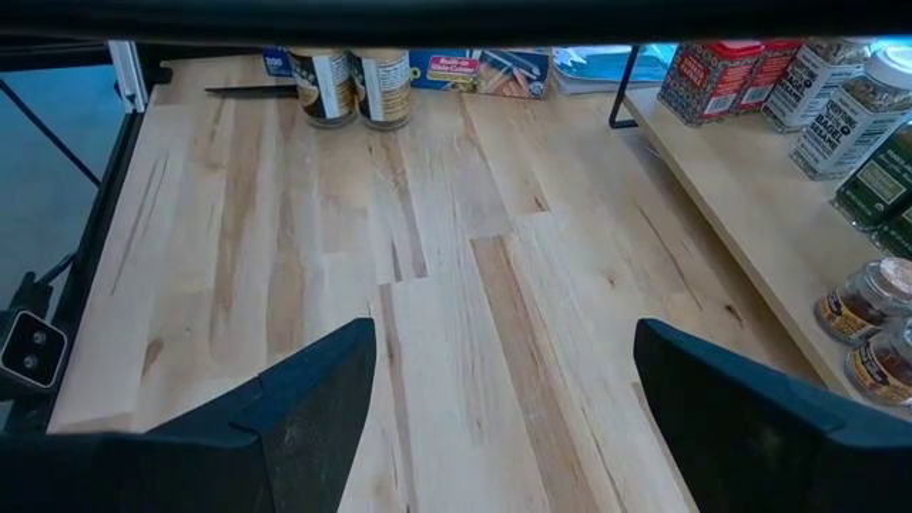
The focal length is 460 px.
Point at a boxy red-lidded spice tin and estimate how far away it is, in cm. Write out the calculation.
Position in the image: (710, 69)
Edge pixels: (675, 56), (738, 91)
Span in the image = sqrt((738 - 675)^2 + (91 - 56)^2) = 72 px
True span: about 7.1 cm
Depth = focal length * true span / span in the image = 460 * 7.1 / 72 = 45.4 cm
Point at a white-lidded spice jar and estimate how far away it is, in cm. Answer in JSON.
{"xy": [831, 57], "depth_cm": 41.1}
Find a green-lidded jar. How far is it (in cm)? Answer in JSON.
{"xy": [872, 198], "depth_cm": 37.4}
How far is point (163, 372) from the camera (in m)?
0.34
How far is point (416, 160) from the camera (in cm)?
48.8
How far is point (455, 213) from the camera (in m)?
0.45
